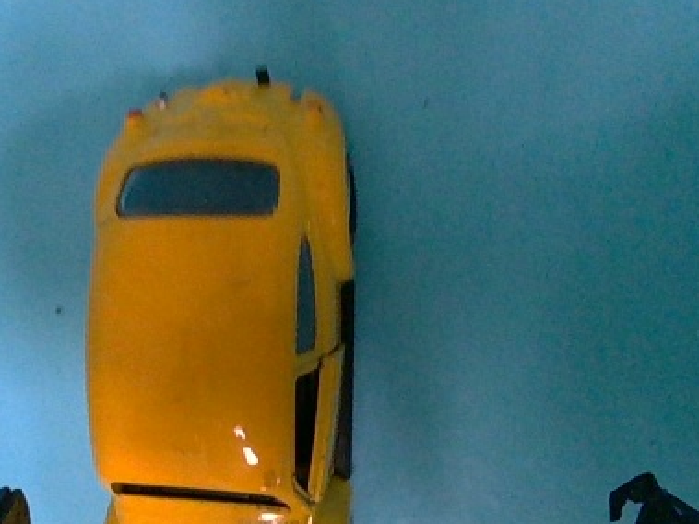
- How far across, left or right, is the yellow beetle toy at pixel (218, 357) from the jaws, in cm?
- Left: 1.4cm.
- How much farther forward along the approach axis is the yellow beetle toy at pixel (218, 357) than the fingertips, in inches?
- 0.7in.
